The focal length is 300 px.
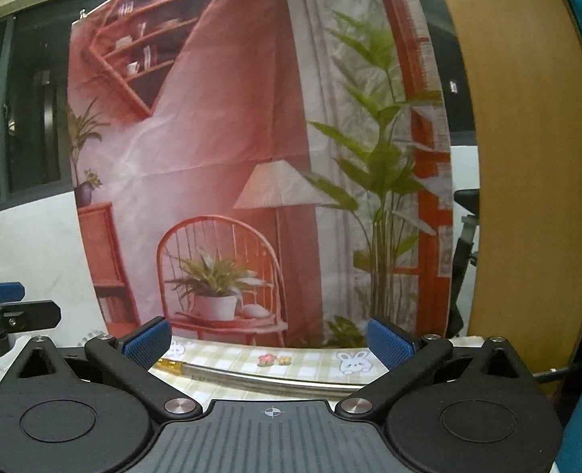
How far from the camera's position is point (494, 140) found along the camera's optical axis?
0.504 metres

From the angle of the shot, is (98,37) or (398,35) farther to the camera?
(98,37)

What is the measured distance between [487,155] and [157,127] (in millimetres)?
879

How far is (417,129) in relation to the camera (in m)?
0.708

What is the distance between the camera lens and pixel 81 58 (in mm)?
799

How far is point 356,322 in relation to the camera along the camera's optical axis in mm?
851

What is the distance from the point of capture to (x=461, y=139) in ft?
3.783

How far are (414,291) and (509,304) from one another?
30.7cm

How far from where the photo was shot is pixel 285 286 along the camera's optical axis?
86.1 centimetres

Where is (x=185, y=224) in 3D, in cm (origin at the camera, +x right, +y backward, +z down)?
(-31.1, -85.8, -3.8)

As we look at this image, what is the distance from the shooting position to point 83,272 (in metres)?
1.262

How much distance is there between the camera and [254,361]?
64.9 centimetres

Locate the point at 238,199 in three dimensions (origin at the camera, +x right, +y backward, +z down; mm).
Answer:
(-144, -817, -102)

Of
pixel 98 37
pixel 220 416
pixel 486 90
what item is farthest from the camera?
pixel 98 37

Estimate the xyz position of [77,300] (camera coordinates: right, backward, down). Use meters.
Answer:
(-1.103, -1.254, 0.323)

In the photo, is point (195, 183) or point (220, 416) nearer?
point (220, 416)

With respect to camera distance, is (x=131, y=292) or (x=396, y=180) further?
(x=131, y=292)

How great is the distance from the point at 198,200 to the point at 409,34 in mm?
769

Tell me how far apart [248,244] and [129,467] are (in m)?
0.815

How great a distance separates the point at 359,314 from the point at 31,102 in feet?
6.696

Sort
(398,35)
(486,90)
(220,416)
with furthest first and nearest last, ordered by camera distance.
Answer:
(398,35) > (486,90) > (220,416)

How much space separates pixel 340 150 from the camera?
0.752 m

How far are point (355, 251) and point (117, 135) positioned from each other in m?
0.828
